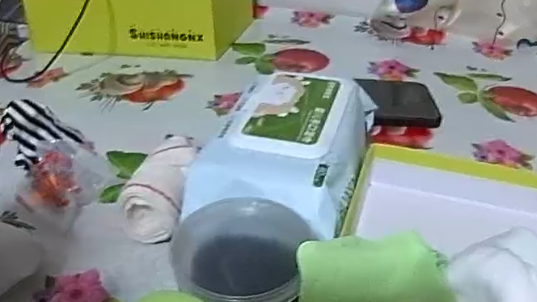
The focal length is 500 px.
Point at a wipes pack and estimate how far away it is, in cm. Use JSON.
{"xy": [293, 142], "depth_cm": 29.0}
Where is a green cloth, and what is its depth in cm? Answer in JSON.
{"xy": [357, 282], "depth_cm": 22.6}
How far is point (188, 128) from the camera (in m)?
0.43
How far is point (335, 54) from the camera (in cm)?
54.7
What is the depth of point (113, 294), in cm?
29.0
